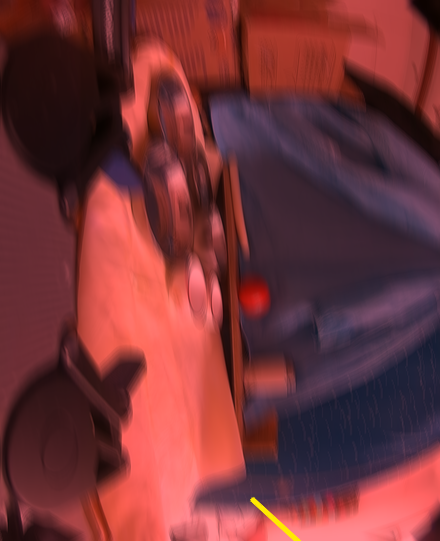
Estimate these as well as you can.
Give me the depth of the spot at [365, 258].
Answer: 507 millimeters
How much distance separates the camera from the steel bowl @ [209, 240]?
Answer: 420 millimeters
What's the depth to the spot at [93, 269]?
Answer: 180 millimeters
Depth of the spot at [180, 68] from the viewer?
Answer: 338 millimeters
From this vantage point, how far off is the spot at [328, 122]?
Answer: 406 millimeters
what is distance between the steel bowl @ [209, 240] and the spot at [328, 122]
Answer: 360 millimeters
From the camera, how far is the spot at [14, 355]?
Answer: 36 millimeters
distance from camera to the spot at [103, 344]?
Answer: 177 millimeters
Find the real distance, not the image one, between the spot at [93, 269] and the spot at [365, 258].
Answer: 572 millimeters
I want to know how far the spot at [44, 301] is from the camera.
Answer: 47 millimeters
